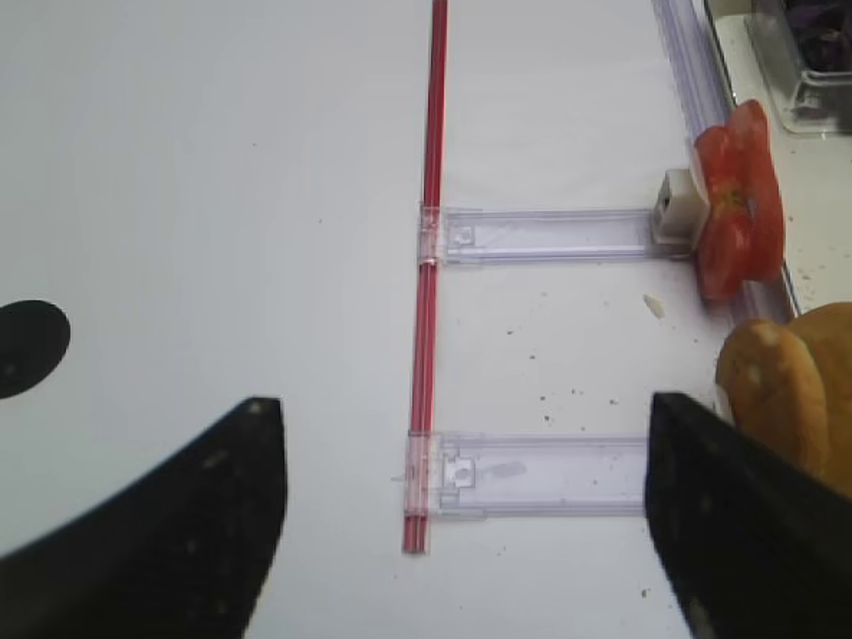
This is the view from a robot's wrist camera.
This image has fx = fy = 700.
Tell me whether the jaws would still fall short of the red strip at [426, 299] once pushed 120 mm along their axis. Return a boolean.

true

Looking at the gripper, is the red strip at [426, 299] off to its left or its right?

left

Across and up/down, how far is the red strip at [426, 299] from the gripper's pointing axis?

left by 18 mm; down by 79 mm

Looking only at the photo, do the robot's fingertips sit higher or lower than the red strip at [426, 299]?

lower

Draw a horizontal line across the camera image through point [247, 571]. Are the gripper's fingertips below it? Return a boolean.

false

